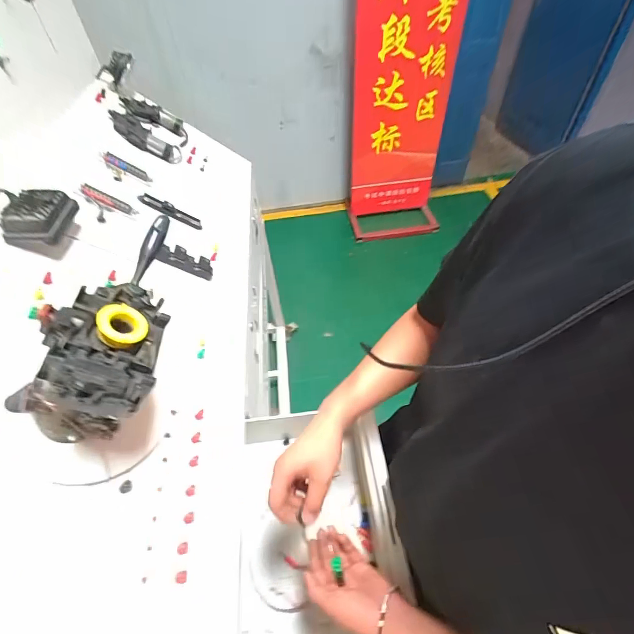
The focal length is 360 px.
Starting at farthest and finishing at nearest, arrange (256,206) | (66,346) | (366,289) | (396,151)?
(396,151) > (366,289) > (256,206) > (66,346)

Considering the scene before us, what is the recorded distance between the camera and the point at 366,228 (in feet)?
9.11

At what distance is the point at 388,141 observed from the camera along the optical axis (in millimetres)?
2472

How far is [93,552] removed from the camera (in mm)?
417

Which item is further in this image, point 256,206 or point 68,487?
point 256,206

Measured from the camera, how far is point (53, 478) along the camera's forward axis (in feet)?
1.42

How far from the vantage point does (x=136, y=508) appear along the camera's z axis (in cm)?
46.5

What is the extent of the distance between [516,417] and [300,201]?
264.9 cm

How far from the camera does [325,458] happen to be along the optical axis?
461mm

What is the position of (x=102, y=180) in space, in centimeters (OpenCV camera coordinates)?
(-46.9, -29.8, 79.4)

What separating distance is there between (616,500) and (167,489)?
0.49 meters

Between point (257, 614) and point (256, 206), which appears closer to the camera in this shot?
point (257, 614)

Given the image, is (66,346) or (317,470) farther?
(317,470)

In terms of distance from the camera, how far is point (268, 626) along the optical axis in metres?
0.58

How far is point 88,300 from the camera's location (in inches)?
15.51

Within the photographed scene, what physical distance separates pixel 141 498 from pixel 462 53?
7.658 feet

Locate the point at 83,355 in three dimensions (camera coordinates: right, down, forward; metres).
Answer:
(-0.217, 0.036, 0.339)

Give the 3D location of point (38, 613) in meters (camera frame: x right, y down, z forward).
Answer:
(-0.277, 0.296, 0.363)

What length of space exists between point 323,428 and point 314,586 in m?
0.21

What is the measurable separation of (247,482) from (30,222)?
0.58 meters

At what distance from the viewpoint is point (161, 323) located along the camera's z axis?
43.8 centimetres

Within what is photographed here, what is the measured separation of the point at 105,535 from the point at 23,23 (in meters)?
0.95

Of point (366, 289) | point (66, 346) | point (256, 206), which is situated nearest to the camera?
point (66, 346)
